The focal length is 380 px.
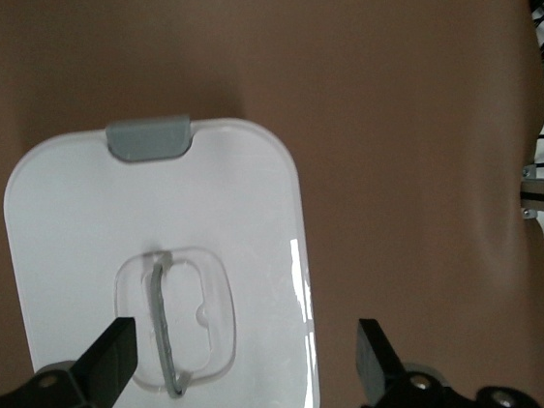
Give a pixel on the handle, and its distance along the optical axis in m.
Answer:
(161,324), 0.301 m

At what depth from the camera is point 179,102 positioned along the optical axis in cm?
44.3

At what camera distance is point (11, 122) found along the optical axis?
410 millimetres

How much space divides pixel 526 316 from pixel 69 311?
629 mm

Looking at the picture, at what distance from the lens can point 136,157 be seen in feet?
0.949

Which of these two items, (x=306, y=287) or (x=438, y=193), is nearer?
(x=306, y=287)

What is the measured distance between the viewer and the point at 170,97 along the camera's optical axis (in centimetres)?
44.0

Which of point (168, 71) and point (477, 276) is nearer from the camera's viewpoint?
point (168, 71)

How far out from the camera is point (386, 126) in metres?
0.498

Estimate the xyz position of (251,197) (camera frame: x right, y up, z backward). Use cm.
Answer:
(-1.7, 0.5, -31.5)

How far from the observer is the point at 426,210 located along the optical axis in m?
0.524

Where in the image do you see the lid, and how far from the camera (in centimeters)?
(74, 212), 28.9 centimeters

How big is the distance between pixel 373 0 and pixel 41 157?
426 mm

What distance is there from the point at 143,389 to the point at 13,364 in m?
0.231

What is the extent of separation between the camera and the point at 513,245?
560mm

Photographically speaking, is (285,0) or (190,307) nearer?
(190,307)

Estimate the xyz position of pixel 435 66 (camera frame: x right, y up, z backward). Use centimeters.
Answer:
(22.0, 18.7, -50.2)

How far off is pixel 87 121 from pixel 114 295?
0.224m

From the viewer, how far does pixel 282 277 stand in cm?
32.9
